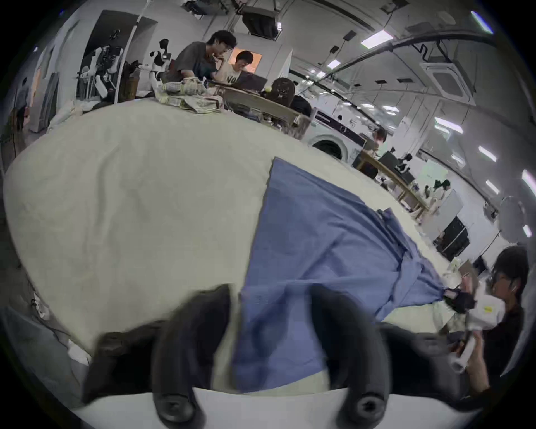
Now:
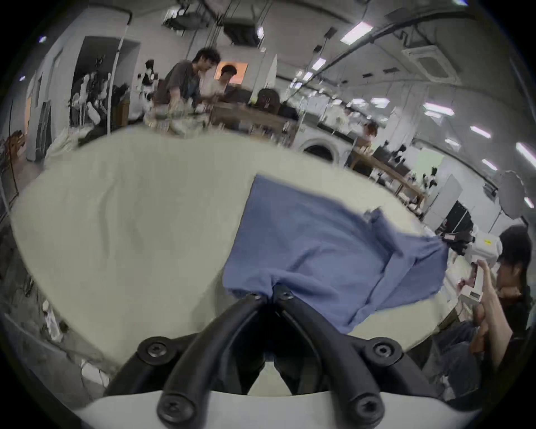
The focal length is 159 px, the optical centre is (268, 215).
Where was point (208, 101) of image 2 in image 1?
[219, 85]
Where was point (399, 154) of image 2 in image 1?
[404, 162]
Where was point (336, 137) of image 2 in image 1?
[346, 136]
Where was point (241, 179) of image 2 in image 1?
[258, 161]
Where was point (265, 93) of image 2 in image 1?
[281, 83]
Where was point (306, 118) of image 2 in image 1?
[317, 114]
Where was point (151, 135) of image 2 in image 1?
[162, 107]
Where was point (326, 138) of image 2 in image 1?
[337, 136]
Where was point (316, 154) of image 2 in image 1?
[325, 151]
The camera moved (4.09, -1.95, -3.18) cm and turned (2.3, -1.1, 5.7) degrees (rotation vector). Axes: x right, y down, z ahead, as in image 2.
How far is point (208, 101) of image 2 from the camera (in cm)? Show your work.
Match in image 1: (219, 85)
Lens distortion: too large to triangulate
Depth by eye ≈ 113.3 cm
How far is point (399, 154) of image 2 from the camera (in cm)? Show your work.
Match in image 1: (404, 162)
Lens distortion: too large to triangulate
Depth by eye ≈ 313.8 cm
